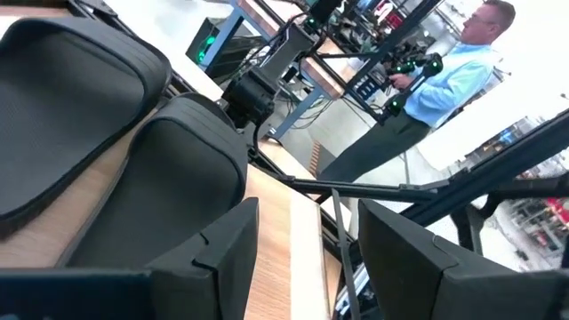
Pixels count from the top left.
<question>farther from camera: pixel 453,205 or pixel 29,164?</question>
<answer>pixel 453,205</answer>
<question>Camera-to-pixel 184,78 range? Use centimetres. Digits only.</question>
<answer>64.0</answer>
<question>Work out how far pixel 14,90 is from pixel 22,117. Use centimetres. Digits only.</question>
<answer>2.5</answer>
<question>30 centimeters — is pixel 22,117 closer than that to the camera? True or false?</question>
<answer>True</answer>
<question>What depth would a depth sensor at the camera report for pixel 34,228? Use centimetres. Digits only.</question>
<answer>18.1</answer>
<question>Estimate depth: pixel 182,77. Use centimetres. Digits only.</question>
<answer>64.0</answer>
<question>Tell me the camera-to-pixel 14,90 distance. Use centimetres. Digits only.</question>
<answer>21.3</answer>
